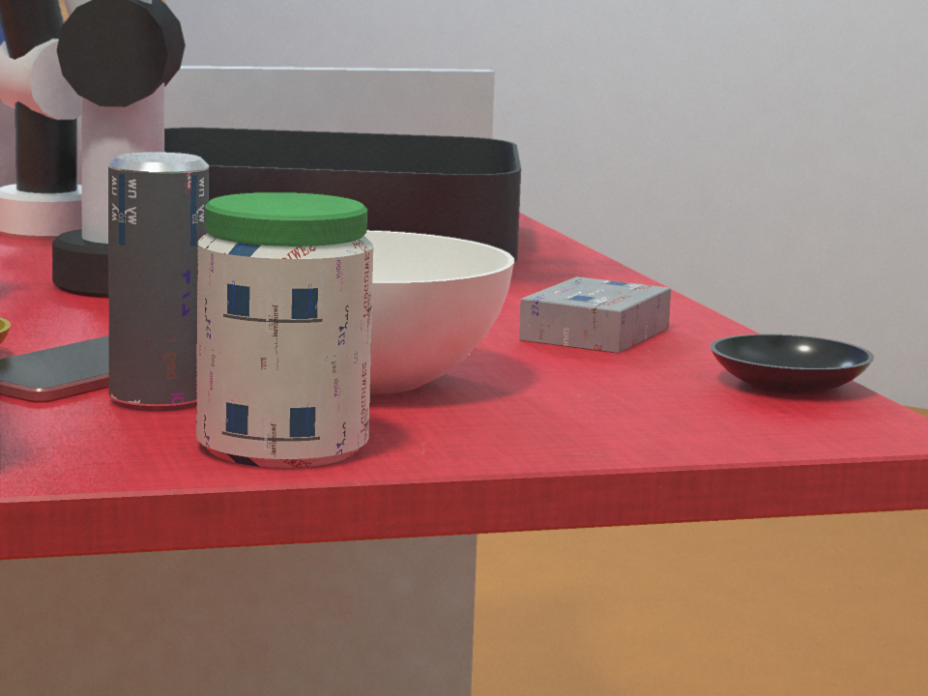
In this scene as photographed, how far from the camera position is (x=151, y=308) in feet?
3.530

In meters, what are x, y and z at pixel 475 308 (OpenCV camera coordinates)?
(0.006, -0.022, 1.119)

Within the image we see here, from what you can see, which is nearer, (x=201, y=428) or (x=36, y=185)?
(x=201, y=428)

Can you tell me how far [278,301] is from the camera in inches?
38.18

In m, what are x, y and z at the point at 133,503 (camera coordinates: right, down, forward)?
(-0.153, 0.072, 0.946)

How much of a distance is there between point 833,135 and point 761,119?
14.9 centimetres

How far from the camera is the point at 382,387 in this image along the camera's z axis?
3.719 feet

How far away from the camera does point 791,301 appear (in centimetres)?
397.3

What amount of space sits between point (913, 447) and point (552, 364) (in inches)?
9.76

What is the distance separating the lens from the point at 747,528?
308.7 centimetres

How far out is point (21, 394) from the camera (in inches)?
43.44

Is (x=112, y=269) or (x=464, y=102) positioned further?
(x=464, y=102)

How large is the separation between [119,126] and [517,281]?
0.317m

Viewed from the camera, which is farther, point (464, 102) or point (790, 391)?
point (464, 102)

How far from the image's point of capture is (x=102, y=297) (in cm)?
138.8

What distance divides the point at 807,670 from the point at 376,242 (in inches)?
56.43

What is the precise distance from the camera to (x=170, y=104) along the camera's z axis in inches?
73.37
